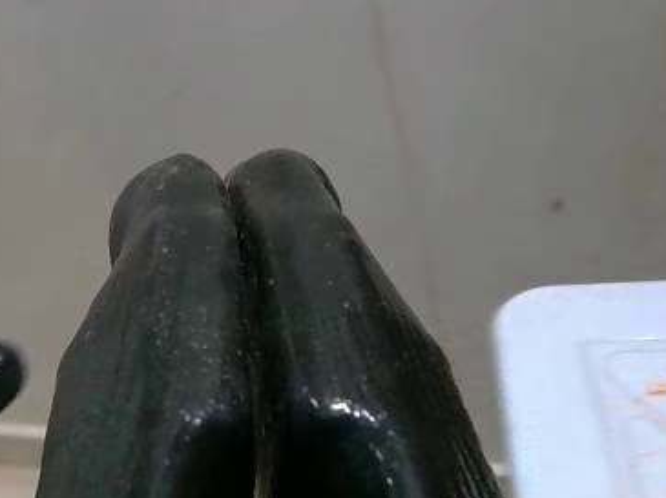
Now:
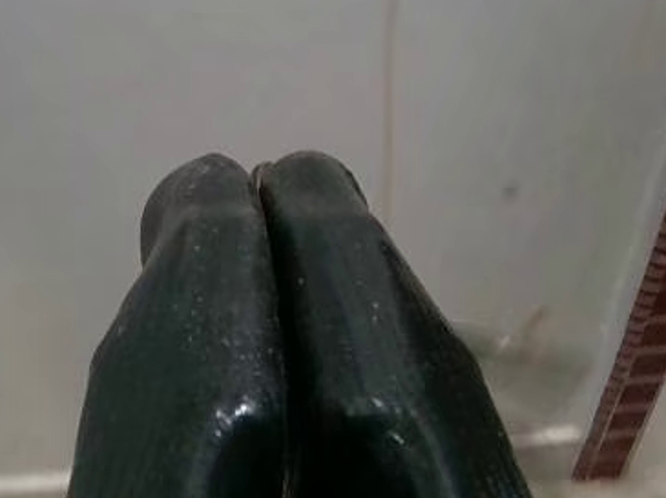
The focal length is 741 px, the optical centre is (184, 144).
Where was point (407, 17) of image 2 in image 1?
[398, 36]
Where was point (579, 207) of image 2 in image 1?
[650, 226]
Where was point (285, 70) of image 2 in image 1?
[292, 89]
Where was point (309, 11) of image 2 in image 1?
[302, 36]
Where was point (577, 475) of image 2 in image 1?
out of view
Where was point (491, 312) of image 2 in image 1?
hidden
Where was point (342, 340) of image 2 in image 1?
on the gripper
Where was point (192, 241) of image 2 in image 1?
on the gripper
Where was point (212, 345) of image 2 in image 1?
on the gripper
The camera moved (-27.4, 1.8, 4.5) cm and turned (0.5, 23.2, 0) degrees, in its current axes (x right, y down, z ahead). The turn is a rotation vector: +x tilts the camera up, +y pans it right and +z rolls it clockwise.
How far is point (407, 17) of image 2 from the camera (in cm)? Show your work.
In image 1: (398, 36)
Lens distortion: small
Corrected for the turn = (398, 36) rotated by (-0.5, -23.2, 0) degrees = (92, 46)
Shift in x = 92 - 407 = -315 px
Pixels from centre = 92 - 184 = -92 px
Depth = (focal length * move right - pixels from centre * move ahead) / shift = (741 * (-27.4) - (-92) * 4.5) / (-315) = (-20303.4 - (-414)) / (-315) = -19889.4 / (-315) = 63.1 cm
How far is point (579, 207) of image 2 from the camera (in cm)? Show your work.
In image 1: (650, 226)
Lens distortion: small
Corrected for the turn = (650, 226) rotated by (-0.5, -23.2, 0) degrees = (301, 220)
Shift in x = 301 - 579 = -278 px
Pixels from centre = 301 - 184 = 117 px
Depth = (focal length * move right - pixels from centre * move ahead) / shift = (741 * (-27.4) - 117 * 4.5) / (-278) = (-20303.4 - 526.5) / (-278) = -20829.9 / (-278) = 74.9 cm
